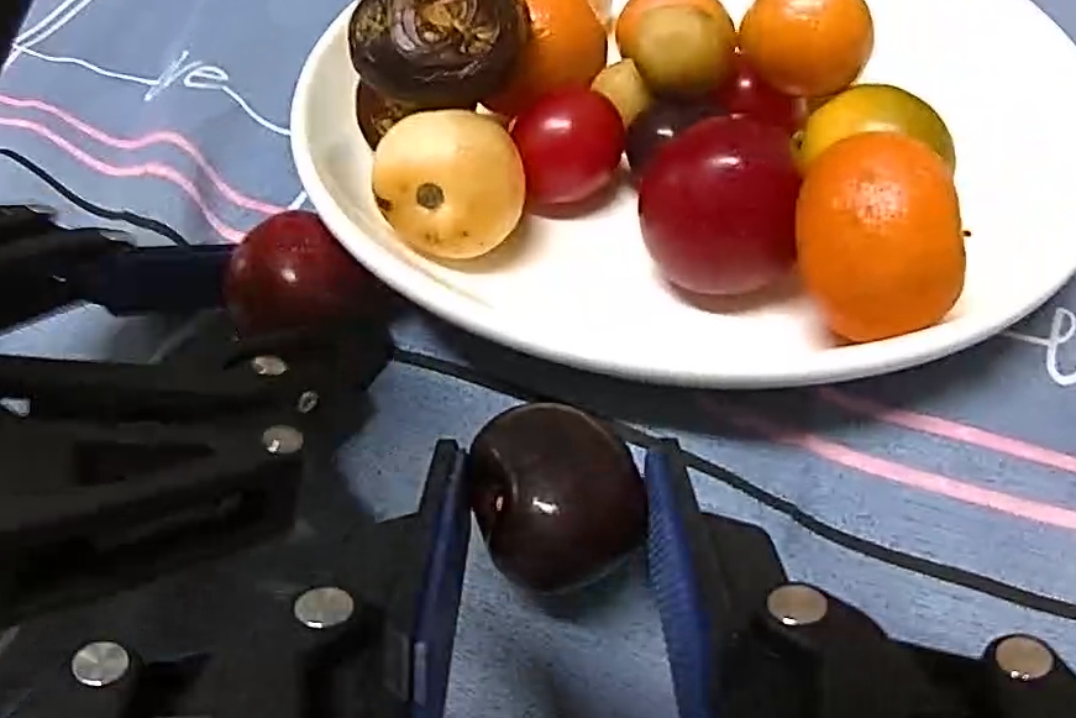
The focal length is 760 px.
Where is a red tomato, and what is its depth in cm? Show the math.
Pixel: (568, 135)
Endpoints: (557, 89), (585, 199)
Span in the image = √((585 - 557)² + (199 - 89)²) = 114 px
Physical span ≈ 3.0 cm
Depth = focal length · physical span / span in the image = 760 · 3.0 / 114 = 20.0 cm
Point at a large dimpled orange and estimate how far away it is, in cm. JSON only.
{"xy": [808, 30], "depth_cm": 17.8}
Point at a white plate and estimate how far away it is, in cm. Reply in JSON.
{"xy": [575, 292], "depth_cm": 19.0}
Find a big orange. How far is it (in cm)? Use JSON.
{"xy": [877, 203], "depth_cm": 13.9}
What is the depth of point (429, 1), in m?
0.182
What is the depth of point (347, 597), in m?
0.077
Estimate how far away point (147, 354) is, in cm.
19.3
